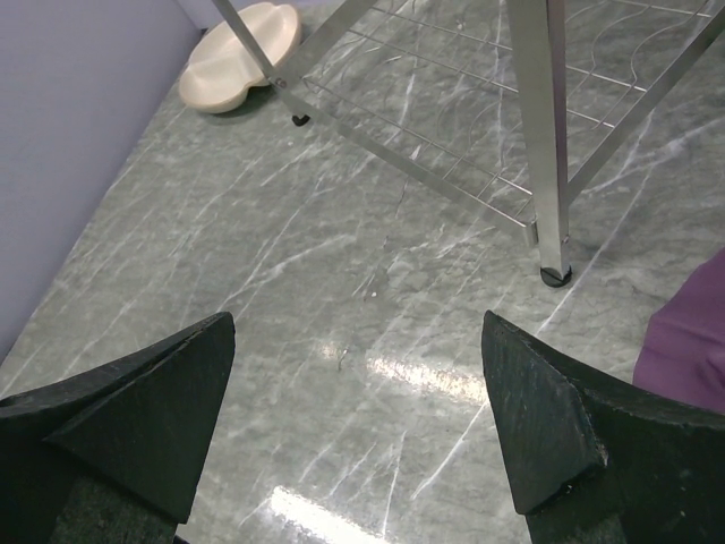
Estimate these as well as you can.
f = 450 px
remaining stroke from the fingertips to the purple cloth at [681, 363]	0.06 m
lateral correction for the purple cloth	0.21 m right
